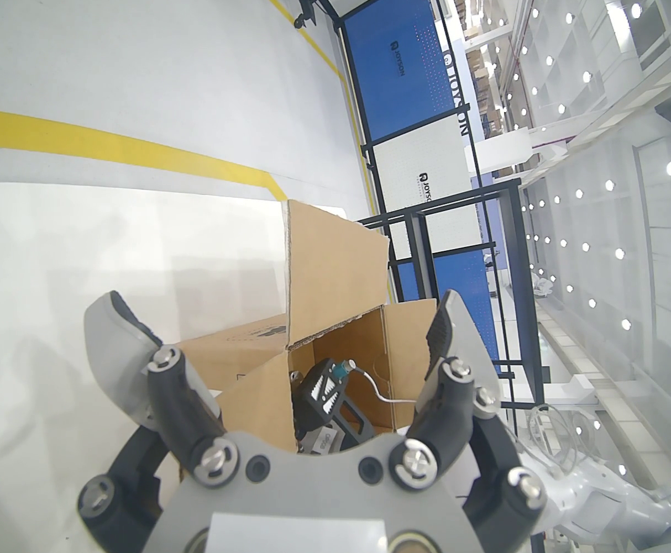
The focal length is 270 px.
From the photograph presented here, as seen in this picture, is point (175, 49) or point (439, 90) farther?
point (439, 90)

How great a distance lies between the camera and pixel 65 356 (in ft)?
0.643

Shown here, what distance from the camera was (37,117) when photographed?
0.625 metres

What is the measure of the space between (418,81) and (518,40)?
2662 mm

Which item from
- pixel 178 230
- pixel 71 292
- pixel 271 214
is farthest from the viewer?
pixel 271 214

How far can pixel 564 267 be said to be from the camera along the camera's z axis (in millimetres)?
4788

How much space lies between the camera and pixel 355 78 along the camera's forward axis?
10.130 ft

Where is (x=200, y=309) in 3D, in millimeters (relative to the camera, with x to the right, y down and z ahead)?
(-172, 42, 324)

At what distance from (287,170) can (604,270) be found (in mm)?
4867

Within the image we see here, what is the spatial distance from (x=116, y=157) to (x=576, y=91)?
5357 mm

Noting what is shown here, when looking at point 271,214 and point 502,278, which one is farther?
point 502,278

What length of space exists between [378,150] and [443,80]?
2.931 feet

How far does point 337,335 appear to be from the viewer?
1.673 ft

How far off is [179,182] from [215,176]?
0.642 feet

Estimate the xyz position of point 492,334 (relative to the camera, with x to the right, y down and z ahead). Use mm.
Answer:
(1648, 608, 2836)

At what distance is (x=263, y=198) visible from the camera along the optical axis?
1.430 m

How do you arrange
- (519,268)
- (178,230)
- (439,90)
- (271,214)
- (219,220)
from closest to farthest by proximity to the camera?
(178,230) → (219,220) → (271,214) → (519,268) → (439,90)

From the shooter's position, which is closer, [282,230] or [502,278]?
[282,230]

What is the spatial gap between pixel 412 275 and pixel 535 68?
414.0 cm

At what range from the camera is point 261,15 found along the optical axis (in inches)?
67.34

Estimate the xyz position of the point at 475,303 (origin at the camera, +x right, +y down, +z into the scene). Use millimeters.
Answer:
(1477, 287, 2877)

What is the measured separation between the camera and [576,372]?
449.4 cm

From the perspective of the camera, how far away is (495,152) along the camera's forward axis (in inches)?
155.77
